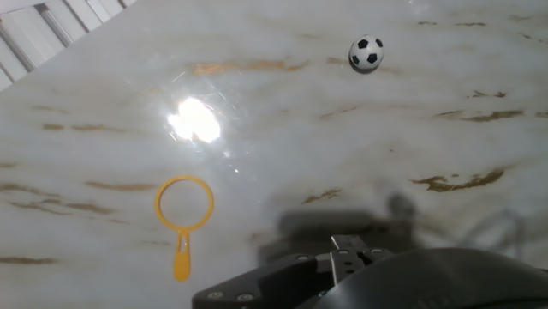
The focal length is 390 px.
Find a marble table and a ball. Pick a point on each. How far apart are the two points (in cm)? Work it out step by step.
Marble table: pixel (299, 147), depth: about 42.5 cm
Ball: pixel (366, 52), depth: about 40.4 cm
Gap across the image: about 12.0 cm
Depth gap = 42.5 - 40.4 = 2.1 cm
Total distance = sqrt(gap across the image^2 + depth gap^2) = sqrt(12.0^2 + 2.1^2) = 12.2 cm
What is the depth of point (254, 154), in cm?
42.0
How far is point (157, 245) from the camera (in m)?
0.409
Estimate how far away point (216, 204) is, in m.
0.415
